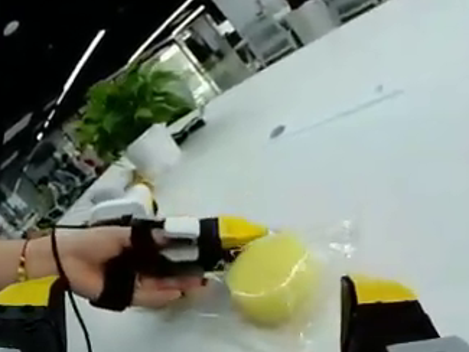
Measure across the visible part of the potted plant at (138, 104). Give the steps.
True span ≈ 27.3 cm
Opposite edges: (123, 153), (151, 65)
Span in pixels = sqrt((151 - 123)^2 + (153 - 65)^2) = 92 px
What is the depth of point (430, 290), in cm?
14.5
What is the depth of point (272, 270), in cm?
22.5
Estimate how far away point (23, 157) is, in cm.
541.0
